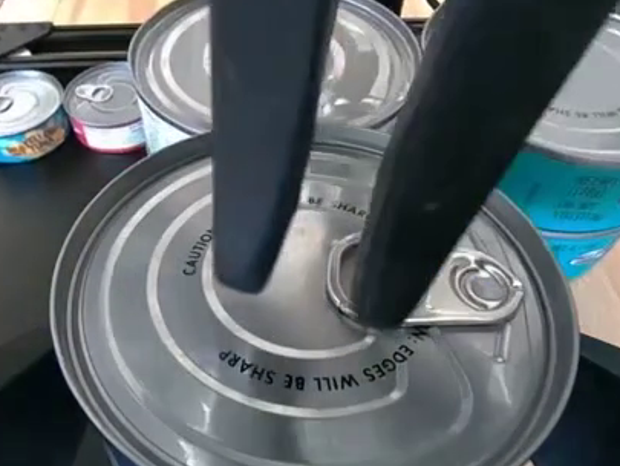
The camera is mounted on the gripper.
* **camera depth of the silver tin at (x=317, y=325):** 8.2 cm
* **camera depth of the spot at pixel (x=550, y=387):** 8.0 cm
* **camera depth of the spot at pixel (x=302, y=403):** 7.6 cm
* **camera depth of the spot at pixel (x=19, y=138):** 36.8 cm
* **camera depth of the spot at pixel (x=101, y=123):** 38.0 cm
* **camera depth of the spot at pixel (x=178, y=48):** 14.6 cm
